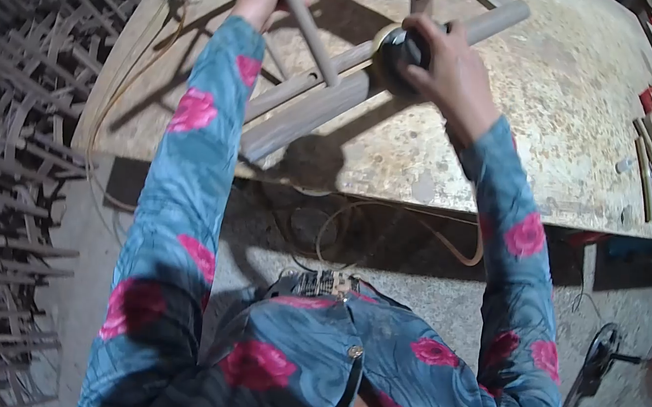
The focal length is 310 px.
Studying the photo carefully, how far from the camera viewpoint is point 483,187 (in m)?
0.289

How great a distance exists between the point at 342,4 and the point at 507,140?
0.687 m

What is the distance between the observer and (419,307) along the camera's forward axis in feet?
4.038

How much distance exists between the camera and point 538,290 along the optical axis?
274 mm

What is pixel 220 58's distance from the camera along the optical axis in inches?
10.01

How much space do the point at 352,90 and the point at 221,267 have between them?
1.169m

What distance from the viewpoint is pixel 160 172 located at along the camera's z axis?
0.237 metres

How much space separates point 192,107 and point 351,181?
41.9cm

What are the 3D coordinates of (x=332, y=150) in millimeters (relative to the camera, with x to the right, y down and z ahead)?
(15, -112, 641)

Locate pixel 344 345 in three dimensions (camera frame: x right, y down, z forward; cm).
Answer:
(1.8, 12.1, 23.8)

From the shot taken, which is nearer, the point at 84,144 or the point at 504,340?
the point at 504,340

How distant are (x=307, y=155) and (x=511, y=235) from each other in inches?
17.75

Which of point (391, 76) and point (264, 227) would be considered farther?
point (264, 227)

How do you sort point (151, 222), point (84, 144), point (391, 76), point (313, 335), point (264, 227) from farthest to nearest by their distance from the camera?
1. point (264, 227)
2. point (84, 144)
3. point (391, 76)
4. point (313, 335)
5. point (151, 222)

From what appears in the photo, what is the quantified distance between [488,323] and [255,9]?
43.3cm

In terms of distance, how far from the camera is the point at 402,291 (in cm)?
126.9

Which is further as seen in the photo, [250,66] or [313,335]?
[250,66]

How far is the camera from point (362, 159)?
63.7 centimetres

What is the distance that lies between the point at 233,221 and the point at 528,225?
49.26 inches

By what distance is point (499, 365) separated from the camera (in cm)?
23.0

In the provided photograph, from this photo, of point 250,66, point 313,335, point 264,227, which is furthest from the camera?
point 264,227

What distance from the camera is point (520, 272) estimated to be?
28.6 centimetres

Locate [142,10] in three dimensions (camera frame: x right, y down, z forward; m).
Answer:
(-0.664, -0.701, 0.795)
